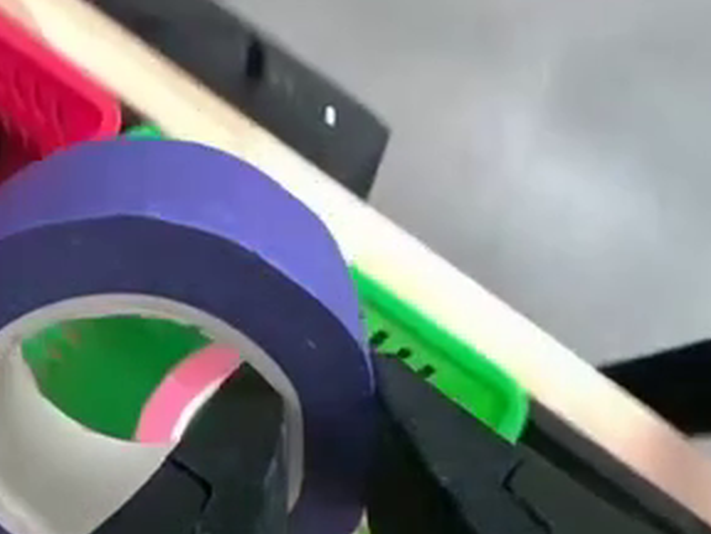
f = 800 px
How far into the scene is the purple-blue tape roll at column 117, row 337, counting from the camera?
22.1 centimetres
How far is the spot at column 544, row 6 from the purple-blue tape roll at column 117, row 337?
117.2 centimetres
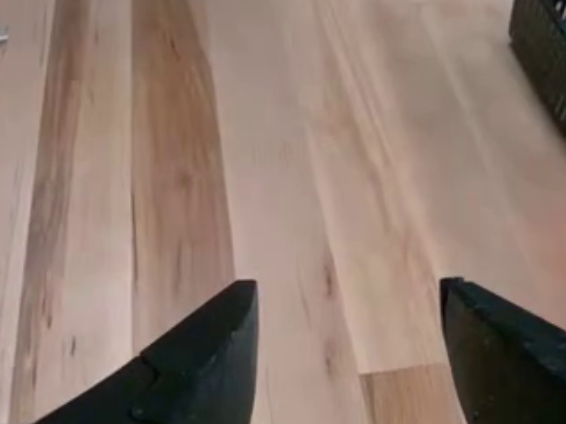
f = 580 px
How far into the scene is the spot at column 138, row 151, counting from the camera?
28.8 centimetres
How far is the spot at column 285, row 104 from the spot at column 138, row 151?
8.1 centimetres
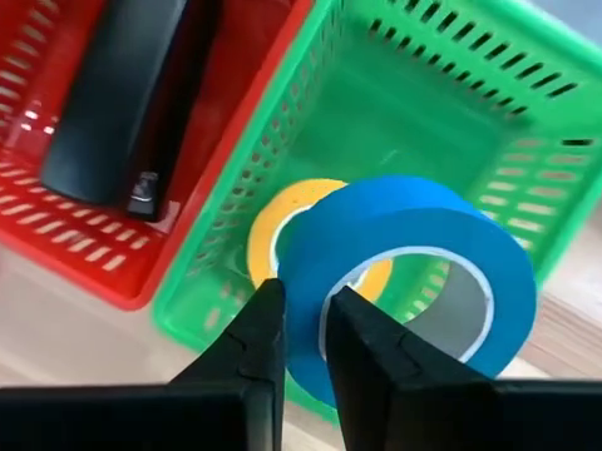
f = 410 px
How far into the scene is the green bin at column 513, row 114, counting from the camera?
18.4 centimetres
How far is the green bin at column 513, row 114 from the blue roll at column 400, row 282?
8.9 centimetres
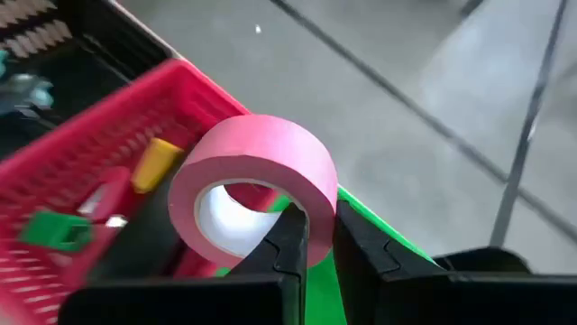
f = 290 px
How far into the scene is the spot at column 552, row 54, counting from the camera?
216.3 centimetres
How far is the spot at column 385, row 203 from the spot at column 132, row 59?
115.1 centimetres
